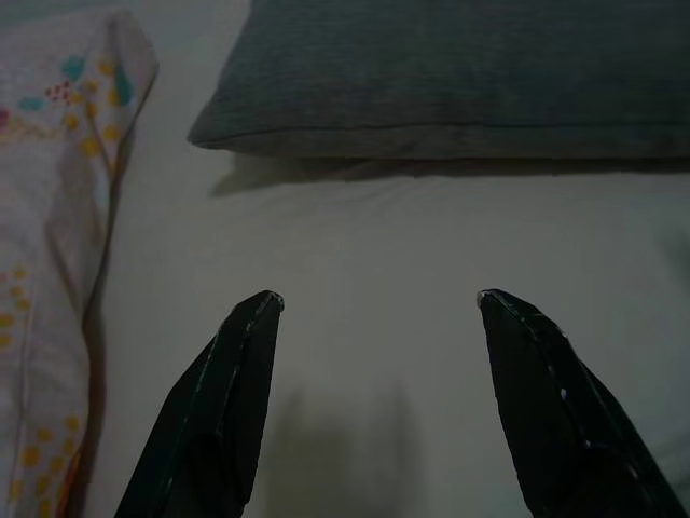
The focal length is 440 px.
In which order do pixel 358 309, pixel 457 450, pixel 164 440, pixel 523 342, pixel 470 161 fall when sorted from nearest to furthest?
pixel 164 440
pixel 523 342
pixel 457 450
pixel 358 309
pixel 470 161

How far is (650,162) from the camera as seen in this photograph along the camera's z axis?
0.348 metres

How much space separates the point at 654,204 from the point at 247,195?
0.323m

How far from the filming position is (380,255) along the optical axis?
33.6 centimetres

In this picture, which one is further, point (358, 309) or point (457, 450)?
point (358, 309)

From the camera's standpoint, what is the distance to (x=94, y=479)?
286 millimetres

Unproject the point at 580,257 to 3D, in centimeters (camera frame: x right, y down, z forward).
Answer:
(16.4, -0.2, 31.2)

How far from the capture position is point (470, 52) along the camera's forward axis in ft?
0.921

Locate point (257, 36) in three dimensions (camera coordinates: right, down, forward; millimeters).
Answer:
(-65, -159, 311)

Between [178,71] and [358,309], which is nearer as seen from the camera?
[358,309]

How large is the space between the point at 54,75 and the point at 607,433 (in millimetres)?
460

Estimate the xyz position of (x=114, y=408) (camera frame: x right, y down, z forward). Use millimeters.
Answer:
(-163, 103, 307)

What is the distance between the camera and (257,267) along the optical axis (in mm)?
348

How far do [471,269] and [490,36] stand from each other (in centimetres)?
15.5

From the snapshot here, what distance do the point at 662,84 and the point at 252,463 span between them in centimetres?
32.7

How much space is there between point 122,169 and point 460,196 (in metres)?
0.322

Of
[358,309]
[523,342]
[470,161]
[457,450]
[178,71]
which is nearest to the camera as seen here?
[523,342]

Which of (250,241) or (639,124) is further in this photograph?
(250,241)

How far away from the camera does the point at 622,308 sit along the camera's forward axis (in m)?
0.290

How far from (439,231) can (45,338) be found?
0.904ft

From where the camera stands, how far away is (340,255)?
1.121 feet

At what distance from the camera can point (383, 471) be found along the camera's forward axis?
0.258m

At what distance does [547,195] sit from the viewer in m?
0.343
